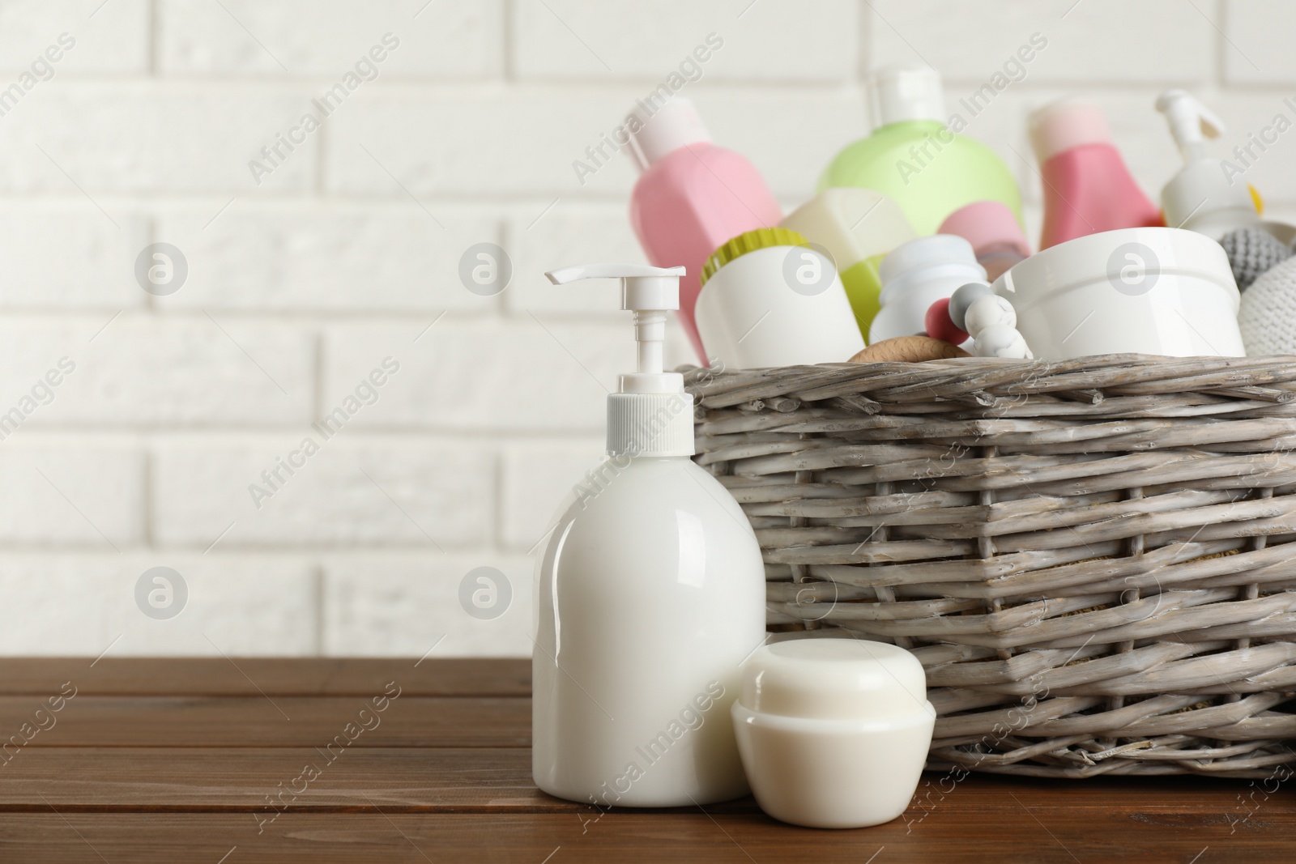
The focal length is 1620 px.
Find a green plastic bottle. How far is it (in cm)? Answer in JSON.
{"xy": [920, 153], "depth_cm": 66.1}
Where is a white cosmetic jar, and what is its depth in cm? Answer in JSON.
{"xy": [1127, 295], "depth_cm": 51.7}
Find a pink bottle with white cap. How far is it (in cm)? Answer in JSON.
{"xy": [691, 197], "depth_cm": 62.5}
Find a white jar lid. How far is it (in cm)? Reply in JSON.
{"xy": [833, 682], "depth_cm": 47.2}
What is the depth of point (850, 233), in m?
0.610
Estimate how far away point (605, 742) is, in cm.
49.4
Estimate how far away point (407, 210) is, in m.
0.884
